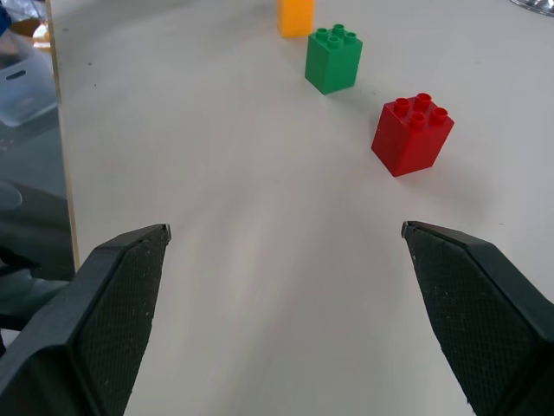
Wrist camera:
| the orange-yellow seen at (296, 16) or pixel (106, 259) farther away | orange-yellow seen at (296, 16) |
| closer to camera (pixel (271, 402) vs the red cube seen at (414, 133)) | pixel (271, 402) |
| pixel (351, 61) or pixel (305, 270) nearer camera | pixel (305, 270) |
